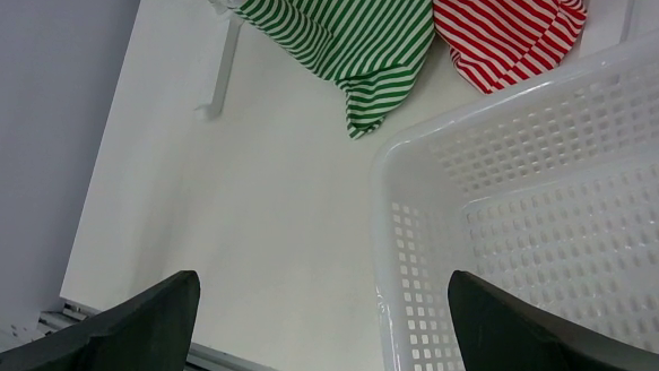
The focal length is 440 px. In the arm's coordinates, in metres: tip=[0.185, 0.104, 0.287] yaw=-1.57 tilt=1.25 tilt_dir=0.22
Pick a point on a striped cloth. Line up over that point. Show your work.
Striped cloth: pixel (510, 13)
Spot straight below the gripper: (512, 328)
Offset right in the picture ≈ 0.043 m
Offset up in the picture ≈ 0.270 m
Picture right, in the arm's axes = (cos(yaw), sin(yaw)) = (cos(-1.57), sin(-1.57)) = (0.001, -1.000)
Picture up, in the arm's axes = (-sin(yaw), cos(yaw)) = (1.000, 0.001)
Move = offset right × picture right + offset up × picture up = 0.043 × (0.001, -1.000) + 0.270 × (1.000, 0.001) = (0.270, -0.043) m
Target = tip + move = (0.185, 0.104) + (0.270, -0.043) = (0.455, 0.061) m
Length of the move = √(0.270² + (-0.043)²) = 0.273 m
Lined up before moving (within 0.02 m)? 0.273 ≥ 0.02, so no
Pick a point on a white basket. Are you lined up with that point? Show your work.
White basket: pixel (543, 188)
Spot straight below the gripper: (512, 328)
Offset right in the picture ≈ 0.041 m
Offset up in the picture ≈ 0.113 m
Picture right, in the arm's axes = (cos(yaw), sin(yaw)) = (cos(-1.57), sin(-1.57)) = (0.001, -1.000)
Picture up, in the arm's axes = (-sin(yaw), cos(yaw)) = (1.000, 0.001)
Move = offset right × picture right + offset up × picture up = 0.041 × (0.001, -1.000) + 0.113 × (1.000, 0.001) = (0.113, -0.041) m
Target = tip + move = (0.185, 0.104) + (0.113, -0.041) = (0.298, 0.063) m
Length of the move = √(0.113² + (-0.041)²) = 0.120 m
Lined up (within 0.02 m)? 0.120 ≥ 0.02, so no
